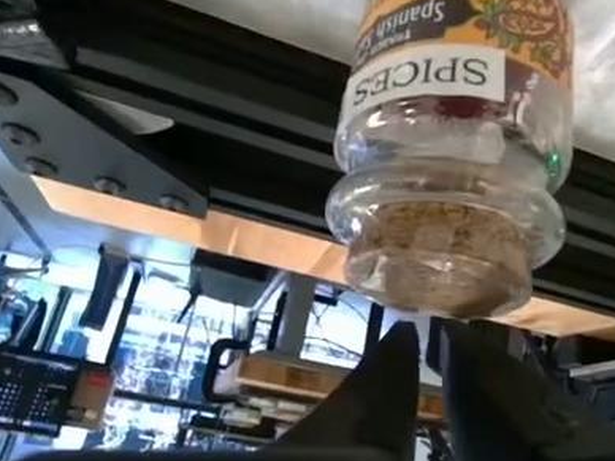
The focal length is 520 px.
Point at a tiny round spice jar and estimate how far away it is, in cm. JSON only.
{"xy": [450, 151], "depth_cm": 8.3}
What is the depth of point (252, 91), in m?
0.120
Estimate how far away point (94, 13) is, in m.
0.109
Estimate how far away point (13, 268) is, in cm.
316.9
